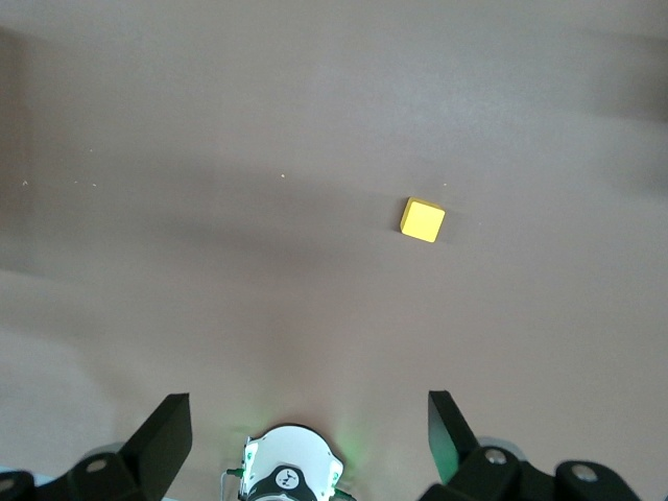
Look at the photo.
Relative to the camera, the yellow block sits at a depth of 23 inches.
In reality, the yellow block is 2 inches wide.
